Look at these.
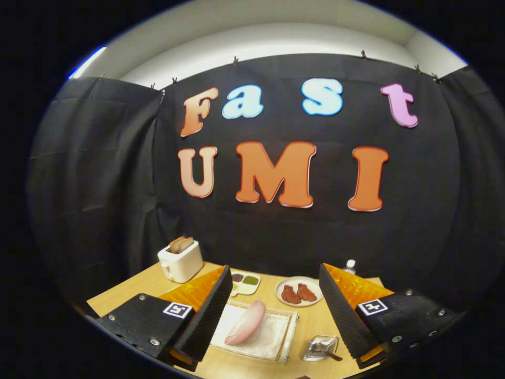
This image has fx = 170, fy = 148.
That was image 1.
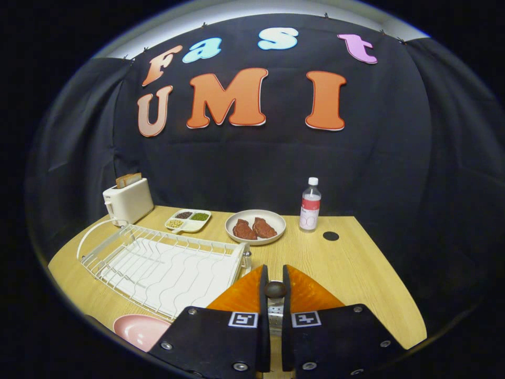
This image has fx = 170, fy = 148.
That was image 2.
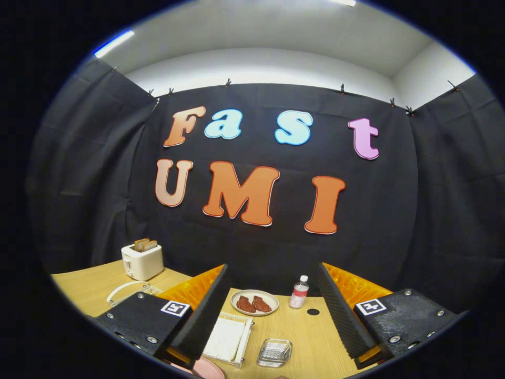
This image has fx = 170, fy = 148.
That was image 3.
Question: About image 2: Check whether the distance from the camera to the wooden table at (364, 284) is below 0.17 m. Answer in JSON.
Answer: {"value": false}

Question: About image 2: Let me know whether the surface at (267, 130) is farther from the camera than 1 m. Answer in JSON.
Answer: {"value": false}

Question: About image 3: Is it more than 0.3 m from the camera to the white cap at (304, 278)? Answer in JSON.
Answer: {"value": true}

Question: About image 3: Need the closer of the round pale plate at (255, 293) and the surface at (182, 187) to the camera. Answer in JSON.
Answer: {"value": "round pale plate at (255, 293)"}

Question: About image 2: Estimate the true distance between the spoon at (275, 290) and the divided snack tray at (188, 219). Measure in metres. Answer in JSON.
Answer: {"value_m": 0.564}

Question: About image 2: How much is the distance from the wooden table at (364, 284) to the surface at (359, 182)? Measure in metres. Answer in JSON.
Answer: {"value_m": 0.461}

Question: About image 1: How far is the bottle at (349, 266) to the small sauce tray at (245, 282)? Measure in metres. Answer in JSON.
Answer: {"value_m": 0.430}

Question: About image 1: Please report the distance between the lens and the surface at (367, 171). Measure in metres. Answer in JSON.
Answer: {"value_m": 0.562}

